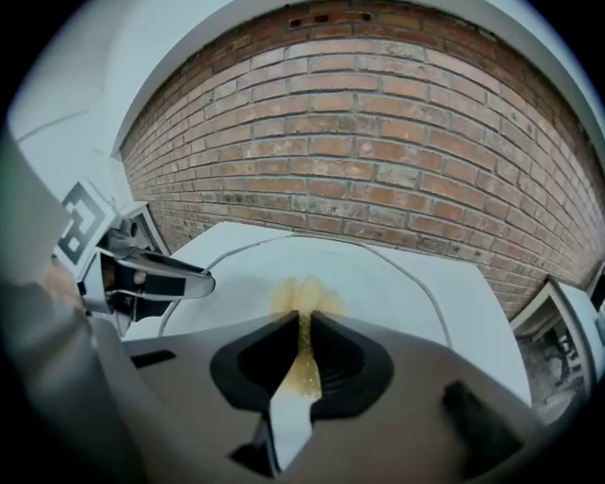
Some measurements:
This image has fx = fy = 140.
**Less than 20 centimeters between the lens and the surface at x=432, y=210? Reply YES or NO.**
NO.

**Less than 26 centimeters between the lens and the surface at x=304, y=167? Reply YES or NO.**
NO.

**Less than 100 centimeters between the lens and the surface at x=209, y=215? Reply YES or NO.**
YES.

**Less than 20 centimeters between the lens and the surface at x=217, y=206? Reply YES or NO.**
NO.

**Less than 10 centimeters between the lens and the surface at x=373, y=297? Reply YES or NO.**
NO.

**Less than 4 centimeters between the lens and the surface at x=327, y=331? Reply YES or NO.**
NO.

